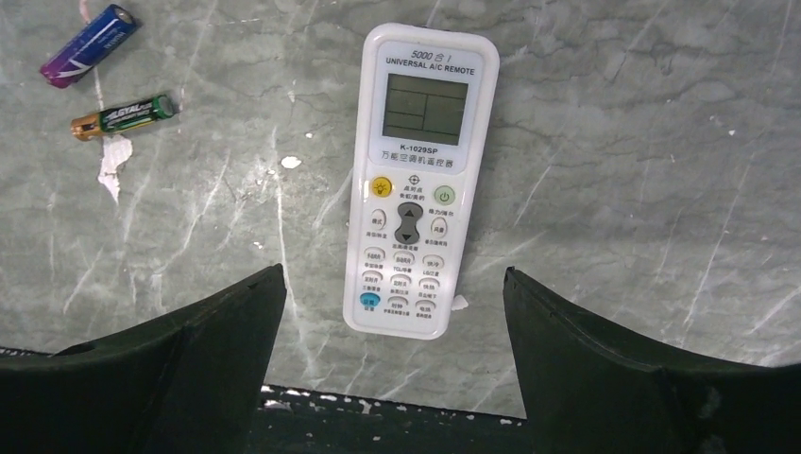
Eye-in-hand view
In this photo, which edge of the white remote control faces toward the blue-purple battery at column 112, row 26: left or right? left
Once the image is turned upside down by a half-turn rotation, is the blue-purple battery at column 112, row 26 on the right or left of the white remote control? right
